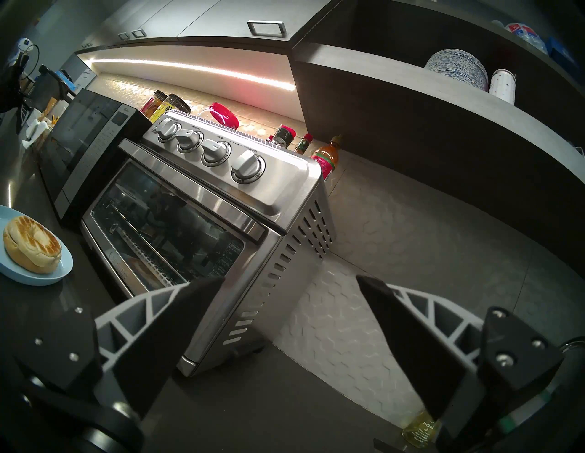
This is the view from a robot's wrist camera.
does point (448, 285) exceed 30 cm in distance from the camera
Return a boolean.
True

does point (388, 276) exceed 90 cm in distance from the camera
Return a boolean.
False

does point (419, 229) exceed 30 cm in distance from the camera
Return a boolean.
True

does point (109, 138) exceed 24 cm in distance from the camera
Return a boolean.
True

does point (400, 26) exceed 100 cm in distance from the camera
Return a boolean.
False

